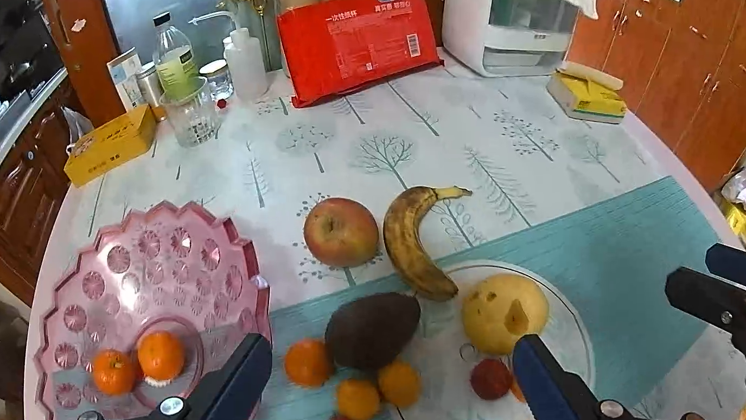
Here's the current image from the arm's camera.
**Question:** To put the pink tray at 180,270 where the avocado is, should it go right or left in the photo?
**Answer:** right

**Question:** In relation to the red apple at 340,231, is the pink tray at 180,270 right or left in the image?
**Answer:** left

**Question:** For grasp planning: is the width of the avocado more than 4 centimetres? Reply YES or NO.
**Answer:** YES

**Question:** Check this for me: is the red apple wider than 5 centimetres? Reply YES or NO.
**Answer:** YES

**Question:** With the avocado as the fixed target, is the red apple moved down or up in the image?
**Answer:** down

